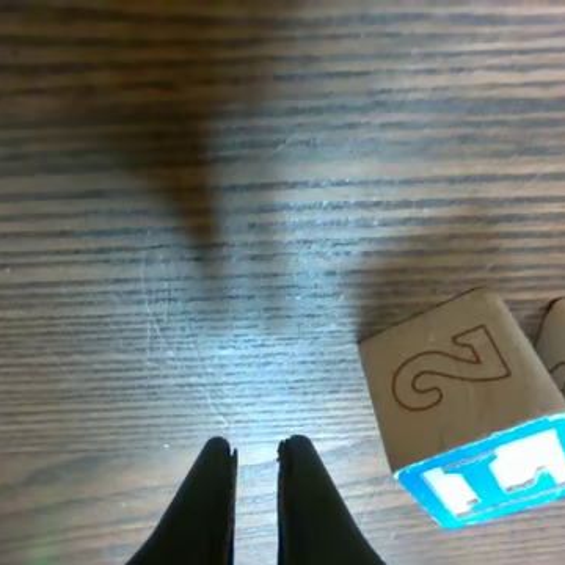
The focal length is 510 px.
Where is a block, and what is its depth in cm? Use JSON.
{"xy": [479, 429], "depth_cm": 8.2}
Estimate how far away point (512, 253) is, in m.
0.095
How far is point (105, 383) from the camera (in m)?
0.115
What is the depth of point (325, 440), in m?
0.134
